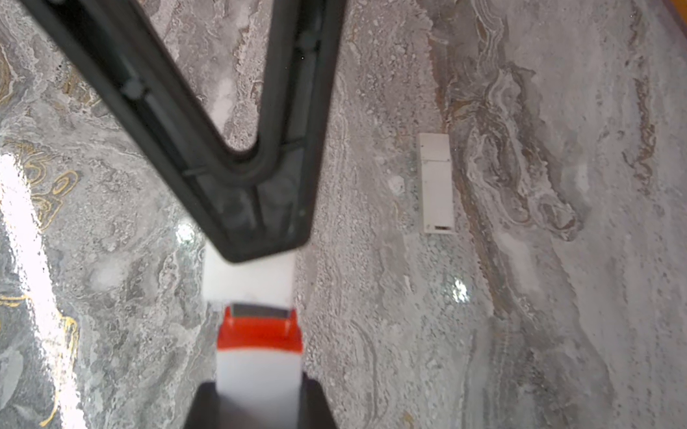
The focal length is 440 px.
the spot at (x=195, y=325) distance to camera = 237 millimetres
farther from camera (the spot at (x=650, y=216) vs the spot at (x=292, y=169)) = the spot at (x=650, y=216)
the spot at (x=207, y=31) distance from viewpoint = 254 millimetres
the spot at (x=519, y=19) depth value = 304 millimetres
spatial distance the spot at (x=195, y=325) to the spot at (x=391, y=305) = 110 millimetres
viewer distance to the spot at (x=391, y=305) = 264 millimetres
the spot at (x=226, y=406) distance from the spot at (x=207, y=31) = 229 millimetres
